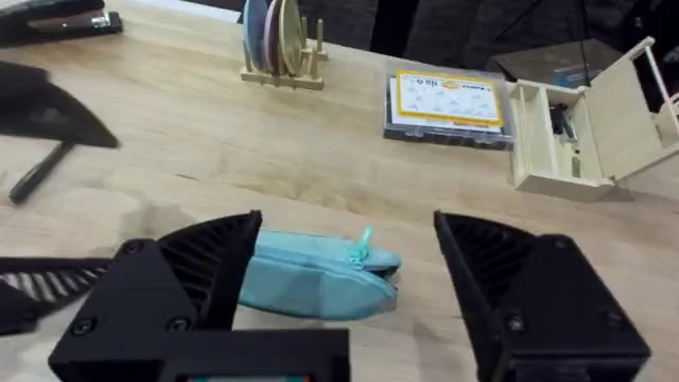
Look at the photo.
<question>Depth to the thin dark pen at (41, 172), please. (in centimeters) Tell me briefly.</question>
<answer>48.9 cm from the camera.</answer>
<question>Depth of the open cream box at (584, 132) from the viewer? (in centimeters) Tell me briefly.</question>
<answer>Roughly 59.3 cm.</answer>
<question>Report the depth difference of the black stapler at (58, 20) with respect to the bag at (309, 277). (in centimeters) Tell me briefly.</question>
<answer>Looks like 21.7 cm.</answer>
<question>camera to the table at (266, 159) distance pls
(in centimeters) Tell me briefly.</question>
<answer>The camera is 54.1 cm from the table at (266, 159).</answer>
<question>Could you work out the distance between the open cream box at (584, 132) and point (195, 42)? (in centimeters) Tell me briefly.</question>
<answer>I get 63.5 cm.</answer>
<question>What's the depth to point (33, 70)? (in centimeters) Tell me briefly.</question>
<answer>Estimated at 26.4 cm.</answer>
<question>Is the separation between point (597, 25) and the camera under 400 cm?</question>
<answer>yep</answer>
